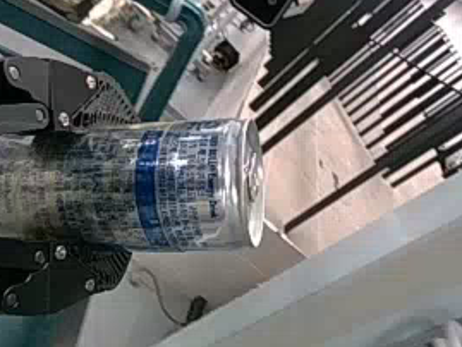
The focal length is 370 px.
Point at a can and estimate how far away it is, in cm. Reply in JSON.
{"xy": [148, 188], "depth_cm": 13.4}
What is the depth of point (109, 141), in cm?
14.4
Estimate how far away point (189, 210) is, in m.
0.135
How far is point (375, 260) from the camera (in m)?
0.247
